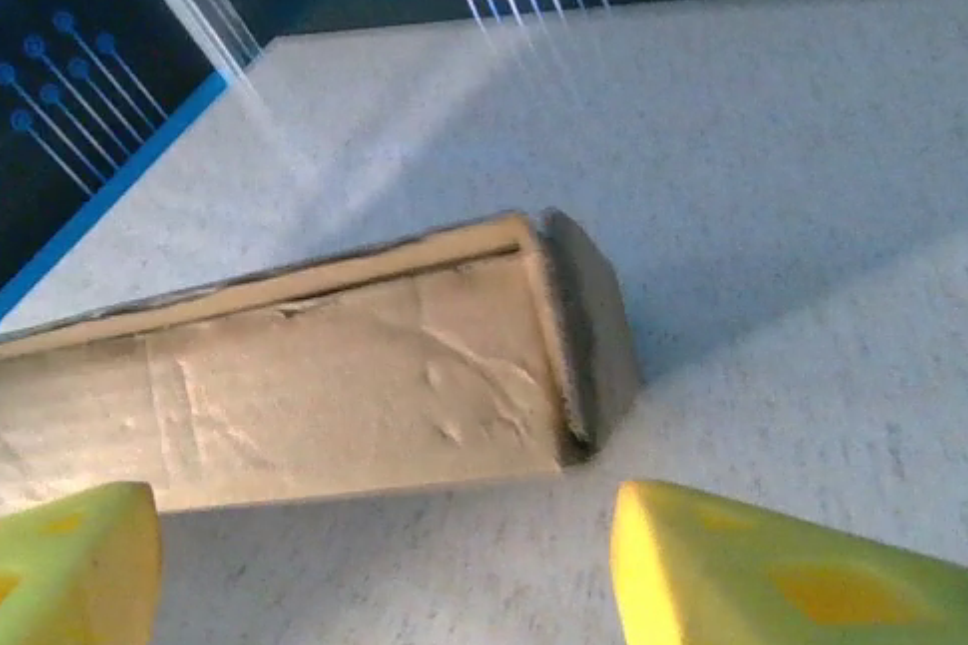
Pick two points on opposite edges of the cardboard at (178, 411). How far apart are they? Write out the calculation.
Physical span ≈ 5.1 cm
Edges: (166, 297), (189, 507)
Span in pixels = √((189 − 166)² + (507 − 297)²) = 211 px
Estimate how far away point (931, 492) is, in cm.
23.3
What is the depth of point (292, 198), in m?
0.543
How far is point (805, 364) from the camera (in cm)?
28.0
